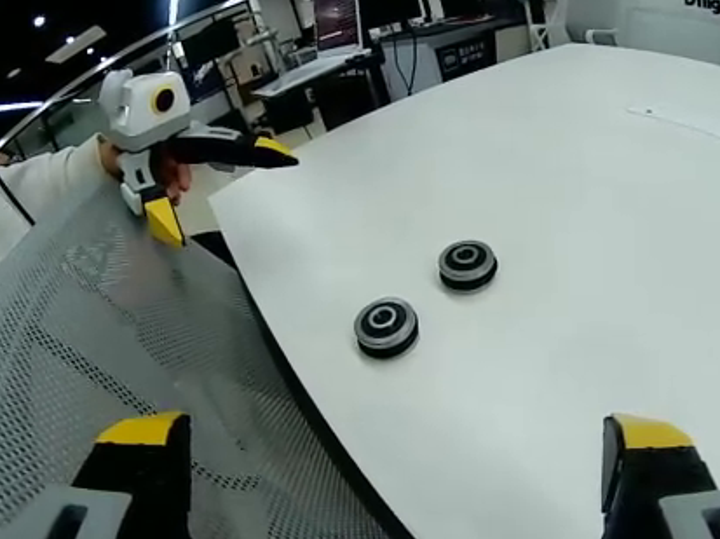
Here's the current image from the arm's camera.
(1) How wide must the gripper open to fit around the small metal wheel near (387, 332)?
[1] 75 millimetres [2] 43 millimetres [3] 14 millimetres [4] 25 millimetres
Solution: 2
